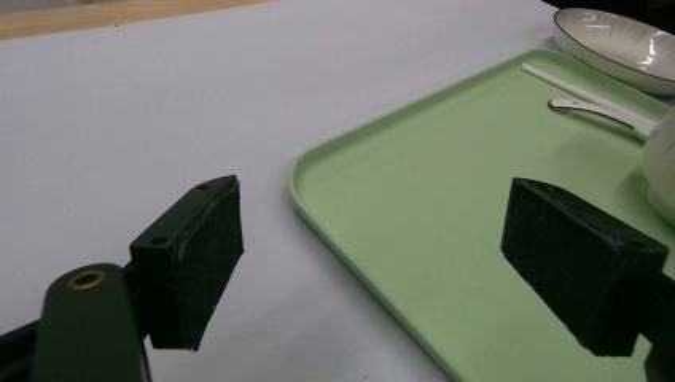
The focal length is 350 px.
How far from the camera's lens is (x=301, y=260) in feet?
0.597

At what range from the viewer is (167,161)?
0.704 ft

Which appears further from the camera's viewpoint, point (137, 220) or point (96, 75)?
point (96, 75)

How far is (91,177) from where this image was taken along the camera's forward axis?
199mm

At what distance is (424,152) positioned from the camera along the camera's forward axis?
25.2 cm

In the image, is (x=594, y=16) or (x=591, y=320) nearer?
(x=591, y=320)

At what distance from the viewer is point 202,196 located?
86 millimetres

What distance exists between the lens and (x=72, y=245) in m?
0.169

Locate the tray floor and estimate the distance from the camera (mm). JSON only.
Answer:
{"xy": [414, 207], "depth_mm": 215}

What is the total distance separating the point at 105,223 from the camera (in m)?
0.180

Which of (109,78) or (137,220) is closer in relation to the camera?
(137,220)

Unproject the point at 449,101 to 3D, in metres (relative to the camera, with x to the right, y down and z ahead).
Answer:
(0.098, -0.079, 0.302)

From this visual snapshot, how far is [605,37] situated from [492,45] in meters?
0.173

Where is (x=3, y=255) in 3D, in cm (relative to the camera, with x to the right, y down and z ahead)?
(-15.7, 3.0, 16.1)

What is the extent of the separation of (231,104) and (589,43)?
0.445 meters

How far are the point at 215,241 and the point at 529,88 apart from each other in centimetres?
36.0

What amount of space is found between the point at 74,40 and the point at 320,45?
0.212 meters

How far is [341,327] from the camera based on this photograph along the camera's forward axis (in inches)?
6.35
